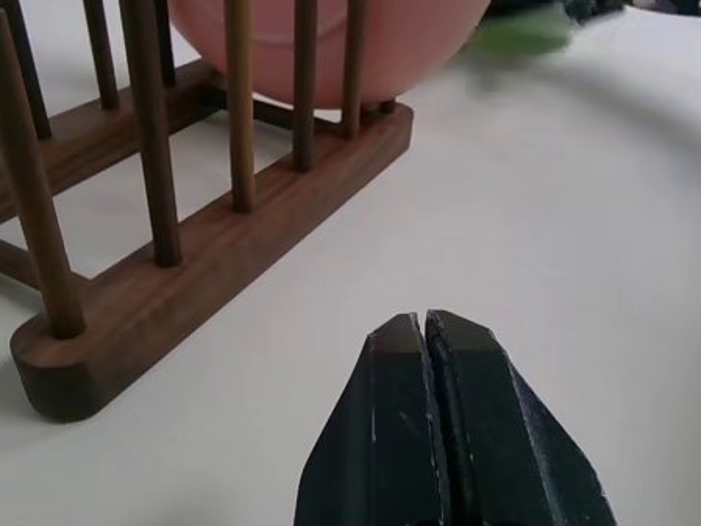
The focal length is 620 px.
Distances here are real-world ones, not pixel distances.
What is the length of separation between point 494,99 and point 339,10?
0.488 feet

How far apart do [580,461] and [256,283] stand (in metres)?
0.156

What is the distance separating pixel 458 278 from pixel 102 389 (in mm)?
123

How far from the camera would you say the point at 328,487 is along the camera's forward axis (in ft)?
0.208

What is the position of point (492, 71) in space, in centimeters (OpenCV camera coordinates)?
(9.4, -12.6, 40.5)

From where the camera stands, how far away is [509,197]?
271 mm

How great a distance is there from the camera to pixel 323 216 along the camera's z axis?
0.243 meters

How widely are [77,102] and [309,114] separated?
15.3 centimetres

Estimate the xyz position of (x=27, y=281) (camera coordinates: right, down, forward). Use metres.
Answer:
(-0.100, 0.006, 0.191)

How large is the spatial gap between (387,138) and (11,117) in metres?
0.175

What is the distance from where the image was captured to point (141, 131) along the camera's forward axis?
0.528 ft

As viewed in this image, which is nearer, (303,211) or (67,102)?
(303,211)

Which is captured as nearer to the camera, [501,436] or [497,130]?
[501,436]

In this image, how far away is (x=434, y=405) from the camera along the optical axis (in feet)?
0.240

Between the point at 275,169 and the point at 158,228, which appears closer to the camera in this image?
the point at 158,228

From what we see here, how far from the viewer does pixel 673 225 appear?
0.863 ft

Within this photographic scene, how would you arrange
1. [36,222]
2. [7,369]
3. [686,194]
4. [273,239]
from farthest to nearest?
[686,194] > [273,239] > [7,369] > [36,222]

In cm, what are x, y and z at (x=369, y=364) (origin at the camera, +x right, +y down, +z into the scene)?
(0.2, 1.3, 7.9)

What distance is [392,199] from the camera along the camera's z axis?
262mm

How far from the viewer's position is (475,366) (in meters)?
0.077

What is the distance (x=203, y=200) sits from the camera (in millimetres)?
251

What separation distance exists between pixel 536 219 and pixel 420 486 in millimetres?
213

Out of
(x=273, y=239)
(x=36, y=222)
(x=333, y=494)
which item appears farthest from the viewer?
(x=273, y=239)
